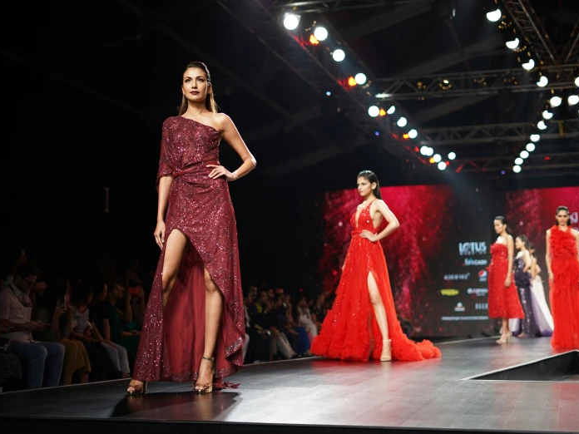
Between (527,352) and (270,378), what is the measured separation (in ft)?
10.8

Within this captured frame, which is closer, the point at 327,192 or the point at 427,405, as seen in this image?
the point at 427,405

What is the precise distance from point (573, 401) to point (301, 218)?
12076 mm

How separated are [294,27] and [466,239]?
7567 millimetres

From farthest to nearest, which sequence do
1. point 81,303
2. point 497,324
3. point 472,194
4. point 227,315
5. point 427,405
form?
point 472,194
point 497,324
point 81,303
point 227,315
point 427,405

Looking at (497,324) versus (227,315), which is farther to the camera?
(497,324)

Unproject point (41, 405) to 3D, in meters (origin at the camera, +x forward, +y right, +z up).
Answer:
(2.73, -0.93, -0.70)

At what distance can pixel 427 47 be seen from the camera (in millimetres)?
10483

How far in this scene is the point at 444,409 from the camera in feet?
8.37

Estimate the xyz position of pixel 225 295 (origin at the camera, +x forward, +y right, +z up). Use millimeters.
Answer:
(3073, -271, -330)

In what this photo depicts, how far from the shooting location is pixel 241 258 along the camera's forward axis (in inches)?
528

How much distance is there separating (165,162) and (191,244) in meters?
0.38

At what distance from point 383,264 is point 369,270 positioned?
6.4 inches

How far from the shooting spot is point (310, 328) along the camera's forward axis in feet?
35.4

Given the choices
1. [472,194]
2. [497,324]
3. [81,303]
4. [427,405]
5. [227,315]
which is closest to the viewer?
[427,405]

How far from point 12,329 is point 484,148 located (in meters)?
10.6

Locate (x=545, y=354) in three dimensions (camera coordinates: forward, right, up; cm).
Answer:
(592, 208, -112)

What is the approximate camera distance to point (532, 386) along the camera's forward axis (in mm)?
3249

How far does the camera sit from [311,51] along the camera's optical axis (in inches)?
341

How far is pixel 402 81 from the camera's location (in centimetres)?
1029

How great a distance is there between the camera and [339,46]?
9151 millimetres

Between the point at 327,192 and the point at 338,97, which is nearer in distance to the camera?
the point at 338,97

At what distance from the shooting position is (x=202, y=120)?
3163 mm
